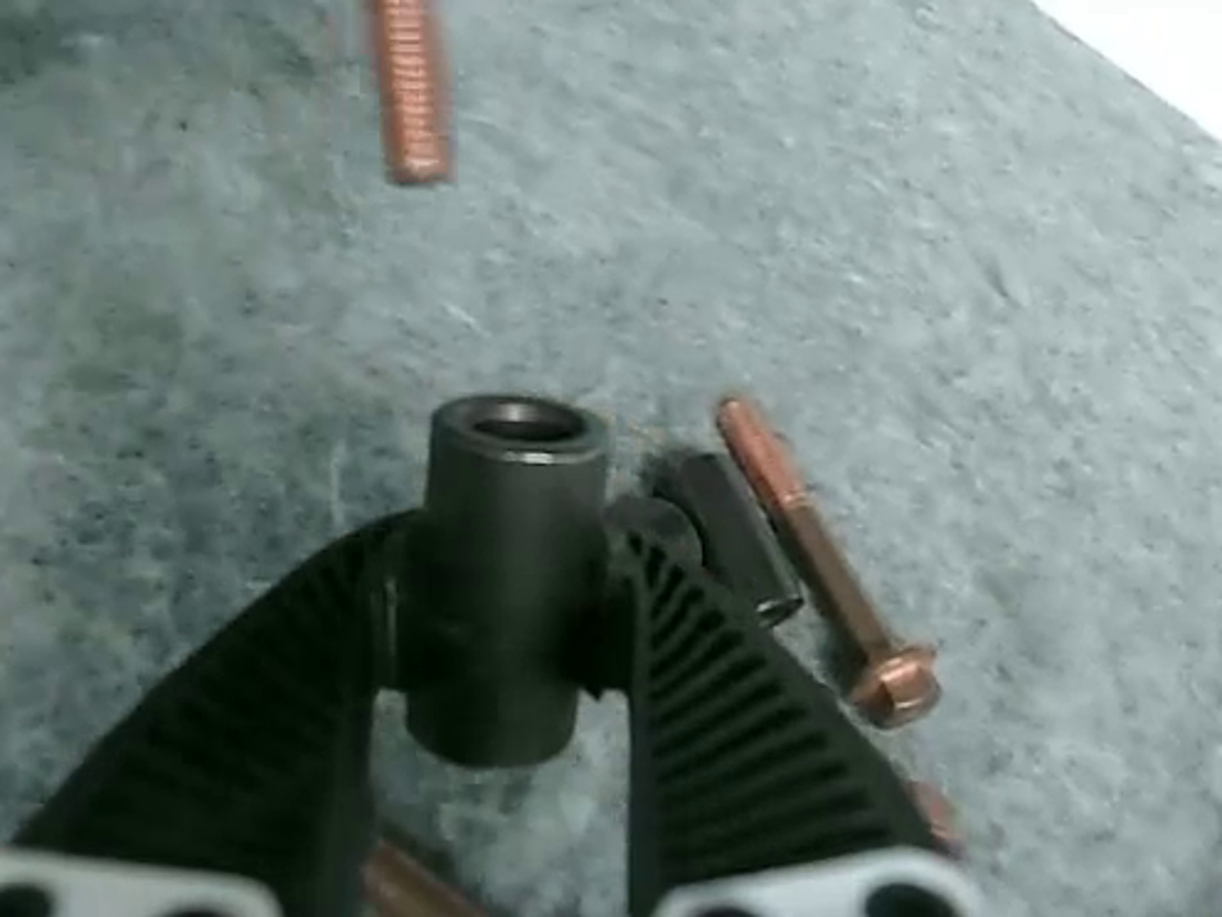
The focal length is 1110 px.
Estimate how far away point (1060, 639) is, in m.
0.243
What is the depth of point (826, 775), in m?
0.089
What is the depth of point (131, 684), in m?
0.178
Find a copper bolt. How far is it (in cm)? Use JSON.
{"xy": [895, 688], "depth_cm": 20.7}
